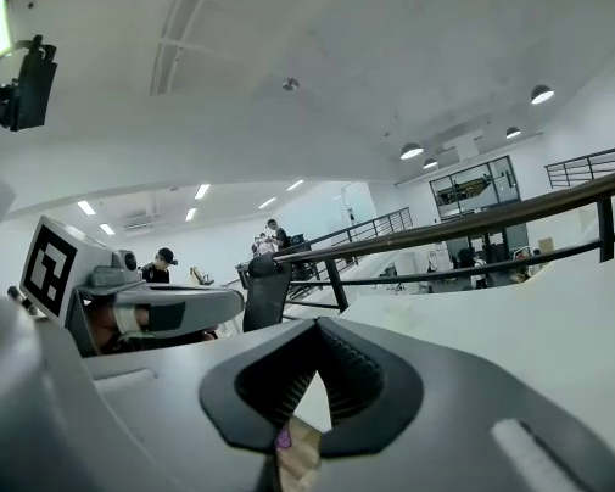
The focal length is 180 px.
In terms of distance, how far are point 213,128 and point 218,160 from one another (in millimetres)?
461

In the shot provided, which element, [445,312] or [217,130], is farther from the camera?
[217,130]

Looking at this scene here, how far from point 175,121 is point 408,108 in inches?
175.06

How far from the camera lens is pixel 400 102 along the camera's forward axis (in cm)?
293.7

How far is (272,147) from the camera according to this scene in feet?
8.749

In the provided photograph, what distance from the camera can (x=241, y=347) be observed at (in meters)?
0.076

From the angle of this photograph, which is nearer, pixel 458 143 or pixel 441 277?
pixel 441 277

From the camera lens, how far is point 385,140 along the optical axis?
421.6 centimetres

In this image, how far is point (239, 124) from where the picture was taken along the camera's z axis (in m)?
2.270

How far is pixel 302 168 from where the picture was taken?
3107 millimetres

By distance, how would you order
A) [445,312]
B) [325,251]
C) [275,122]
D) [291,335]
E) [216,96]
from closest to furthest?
[291,335], [445,312], [325,251], [216,96], [275,122]

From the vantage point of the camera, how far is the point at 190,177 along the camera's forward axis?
194.3 centimetres

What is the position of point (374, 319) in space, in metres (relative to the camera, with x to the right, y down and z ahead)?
(0.245, 0.278, 0.639)

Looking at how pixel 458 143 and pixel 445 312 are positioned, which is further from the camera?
pixel 458 143

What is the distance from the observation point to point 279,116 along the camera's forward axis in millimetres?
2643

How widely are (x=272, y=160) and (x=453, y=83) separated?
421.1 cm

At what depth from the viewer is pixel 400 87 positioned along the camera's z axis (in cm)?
252.2

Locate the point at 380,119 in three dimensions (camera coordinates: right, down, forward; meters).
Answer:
(1.630, -2.837, 3.398)

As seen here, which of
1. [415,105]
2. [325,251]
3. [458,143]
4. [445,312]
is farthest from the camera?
[458,143]

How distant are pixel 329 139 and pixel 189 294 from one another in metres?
4.042

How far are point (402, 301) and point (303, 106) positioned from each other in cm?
341.6

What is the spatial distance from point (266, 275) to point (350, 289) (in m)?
2.312

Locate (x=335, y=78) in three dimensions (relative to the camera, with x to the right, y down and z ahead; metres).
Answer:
(0.415, -2.692, 2.256)
